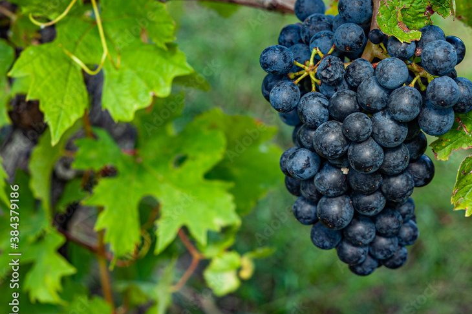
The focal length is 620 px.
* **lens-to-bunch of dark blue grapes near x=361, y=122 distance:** 0.269m
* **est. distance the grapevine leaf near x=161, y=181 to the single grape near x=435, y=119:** 0.234m
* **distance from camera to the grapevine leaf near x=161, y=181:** 0.431m
